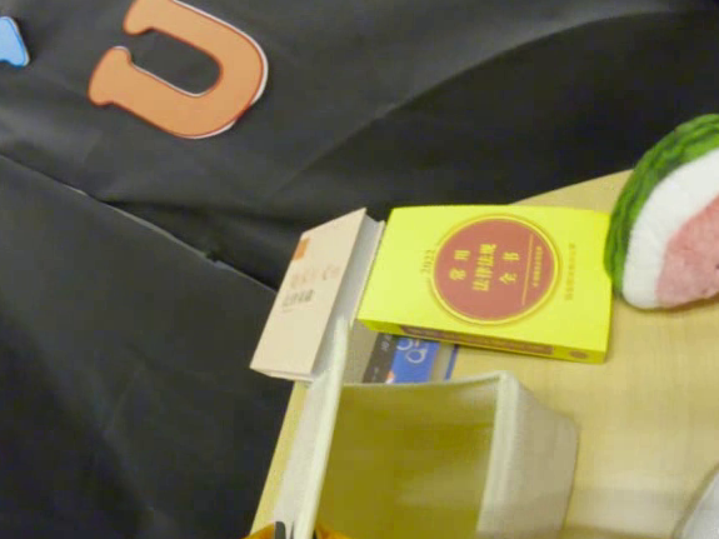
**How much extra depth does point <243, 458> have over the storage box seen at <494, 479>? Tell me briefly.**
0.70 m.

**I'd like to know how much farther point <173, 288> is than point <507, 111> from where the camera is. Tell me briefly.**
It's 0.39 m deeper.

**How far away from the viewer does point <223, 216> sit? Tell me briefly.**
About 0.80 m.

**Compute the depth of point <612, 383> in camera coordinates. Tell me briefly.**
Looks like 0.31 m.

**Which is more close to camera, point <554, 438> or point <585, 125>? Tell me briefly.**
It's point <554, 438>.

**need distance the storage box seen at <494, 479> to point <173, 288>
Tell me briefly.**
Somewhere around 0.85 m.

